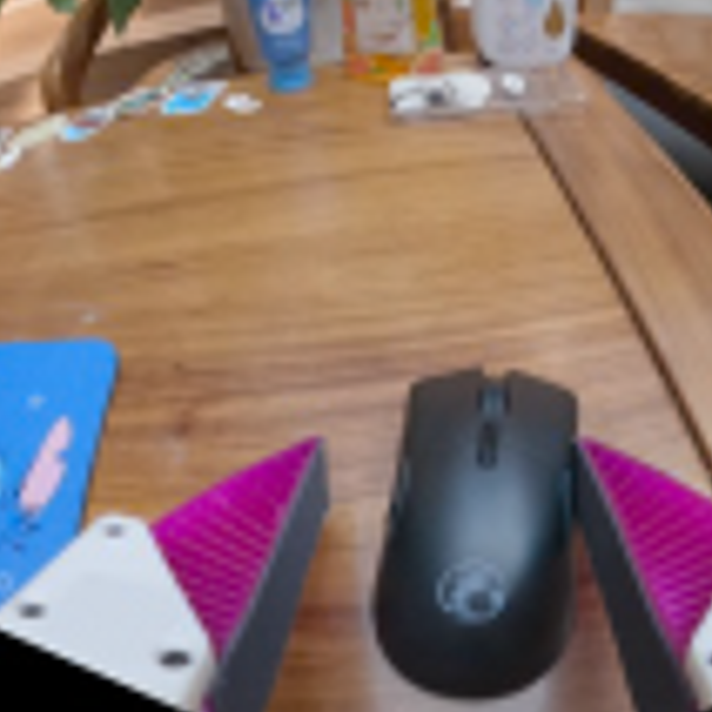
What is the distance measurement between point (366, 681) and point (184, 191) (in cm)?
31.4

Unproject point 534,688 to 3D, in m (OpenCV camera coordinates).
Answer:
(0.050, 0.109, 0.157)

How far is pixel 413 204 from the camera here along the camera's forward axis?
1.081 feet

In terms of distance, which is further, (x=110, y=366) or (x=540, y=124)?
(x=540, y=124)

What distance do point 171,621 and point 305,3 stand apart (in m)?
0.465

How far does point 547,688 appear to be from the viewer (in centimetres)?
15.6

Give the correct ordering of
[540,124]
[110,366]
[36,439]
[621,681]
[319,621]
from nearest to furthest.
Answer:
[621,681] → [319,621] → [36,439] → [110,366] → [540,124]

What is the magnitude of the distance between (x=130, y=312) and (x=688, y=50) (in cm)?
103.2

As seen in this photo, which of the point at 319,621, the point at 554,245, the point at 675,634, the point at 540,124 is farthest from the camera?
the point at 540,124

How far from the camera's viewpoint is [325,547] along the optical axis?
20.4 centimetres

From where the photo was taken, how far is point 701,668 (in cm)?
6.6

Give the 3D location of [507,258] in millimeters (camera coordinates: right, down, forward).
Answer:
(76, -48, 288)

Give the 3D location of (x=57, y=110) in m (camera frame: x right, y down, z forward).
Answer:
(-0.459, -0.331, 0.736)

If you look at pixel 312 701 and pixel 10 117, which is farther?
pixel 10 117

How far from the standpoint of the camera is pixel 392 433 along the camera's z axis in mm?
232

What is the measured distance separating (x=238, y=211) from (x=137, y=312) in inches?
3.71

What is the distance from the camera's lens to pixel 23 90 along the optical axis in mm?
1410

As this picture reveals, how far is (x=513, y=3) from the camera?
0.396 metres

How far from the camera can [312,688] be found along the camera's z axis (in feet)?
0.552

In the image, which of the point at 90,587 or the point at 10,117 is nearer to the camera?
the point at 90,587

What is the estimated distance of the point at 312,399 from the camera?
247mm

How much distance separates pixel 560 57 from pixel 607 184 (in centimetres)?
19.0
